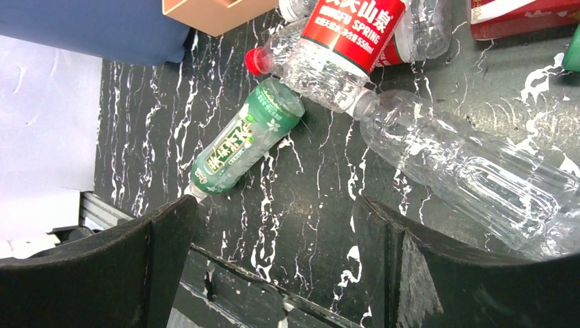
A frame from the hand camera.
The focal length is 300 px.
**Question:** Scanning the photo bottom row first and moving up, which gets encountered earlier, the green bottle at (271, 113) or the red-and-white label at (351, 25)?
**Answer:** the green bottle

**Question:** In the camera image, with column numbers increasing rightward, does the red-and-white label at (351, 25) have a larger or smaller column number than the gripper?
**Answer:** larger

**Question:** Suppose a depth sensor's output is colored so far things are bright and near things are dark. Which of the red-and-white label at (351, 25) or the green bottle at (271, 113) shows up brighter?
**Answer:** the green bottle

